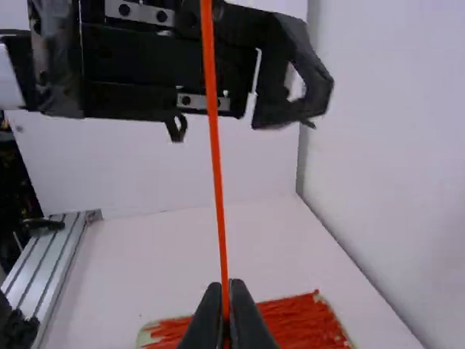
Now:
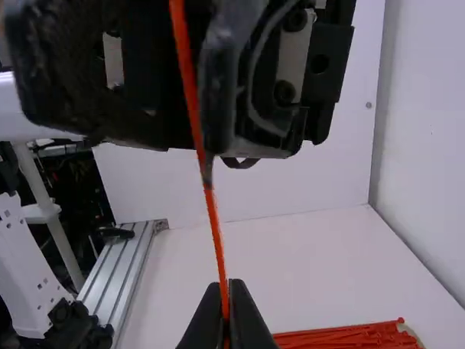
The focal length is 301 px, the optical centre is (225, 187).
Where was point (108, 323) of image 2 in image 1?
[34, 316]
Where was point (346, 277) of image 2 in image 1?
[273, 258]
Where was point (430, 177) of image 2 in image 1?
[344, 167]
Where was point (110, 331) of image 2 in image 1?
[35, 324]
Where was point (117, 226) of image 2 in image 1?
[45, 217]
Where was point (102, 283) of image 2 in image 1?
[28, 276]
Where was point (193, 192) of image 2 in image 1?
[128, 182]
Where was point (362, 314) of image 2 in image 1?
[285, 289]
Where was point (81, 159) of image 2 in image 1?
[3, 149]
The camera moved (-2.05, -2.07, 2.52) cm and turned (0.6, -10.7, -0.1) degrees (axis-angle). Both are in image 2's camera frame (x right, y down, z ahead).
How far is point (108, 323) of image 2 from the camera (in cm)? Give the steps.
Same point in image 1: (34, 316)
Lens distortion: small
Corrected for the turn = (34, 316) rotated by (-0.6, 10.7, 0.1) degrees = (104, 307)
Disparity in y = 307 − 323 = -16 px
Pixels from centre = 307 − 187 = 120 px
Depth = (focal length × move down − pixels from centre × move ahead) ÷ disparity = (301 × (-2.07) − 120 × 2.52) ÷ (-16) = (-623.07 − 302.4) ÷ (-16) = -925.47 ÷ (-16) = 57.8 cm
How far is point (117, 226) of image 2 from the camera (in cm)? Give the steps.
Same point in image 1: (45, 217)
Lens distortion: small
Corrected for the turn = (45, 217) rotated by (-0.6, 10.7, 0.1) degrees = (114, 217)
Disparity in y = 217 − 226 = -9 px, too small to triangulate
Depth by eye ≈ 90.2 cm
